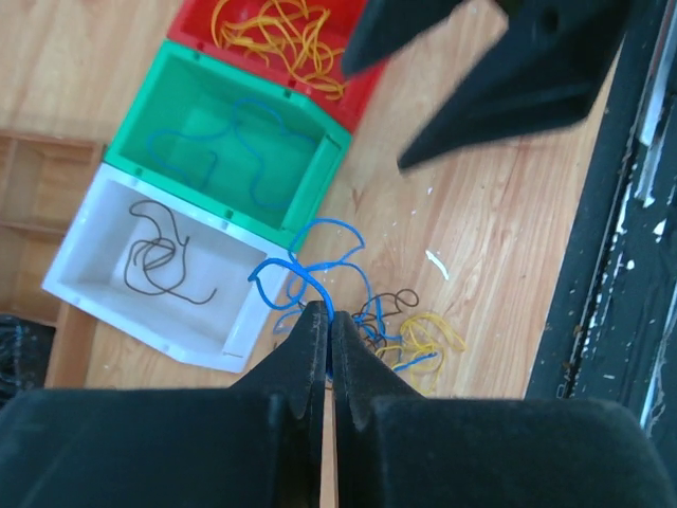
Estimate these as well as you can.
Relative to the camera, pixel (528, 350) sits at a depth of 42.5cm.
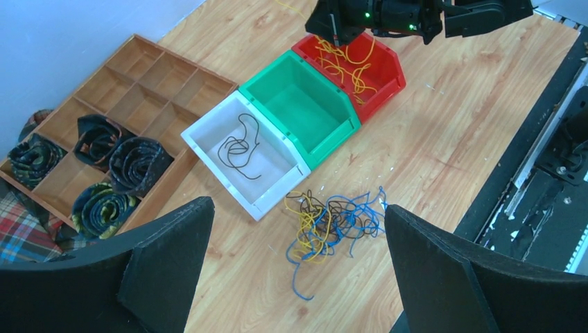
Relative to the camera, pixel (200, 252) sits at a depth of 13.2cm.
